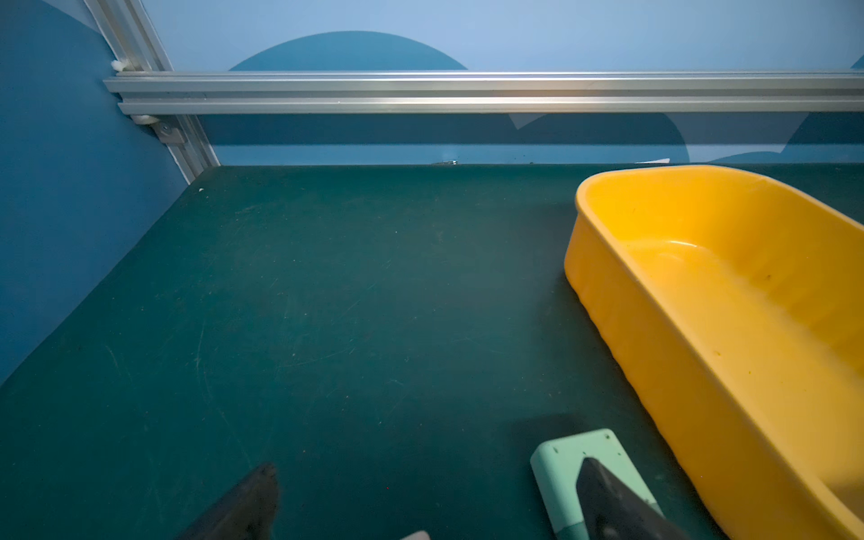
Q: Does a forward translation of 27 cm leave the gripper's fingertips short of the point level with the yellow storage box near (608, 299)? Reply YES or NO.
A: NO
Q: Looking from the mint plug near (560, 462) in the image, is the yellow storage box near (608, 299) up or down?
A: Up
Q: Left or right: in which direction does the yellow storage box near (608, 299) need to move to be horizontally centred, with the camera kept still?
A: Left
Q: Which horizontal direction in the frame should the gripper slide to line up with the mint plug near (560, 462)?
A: Right
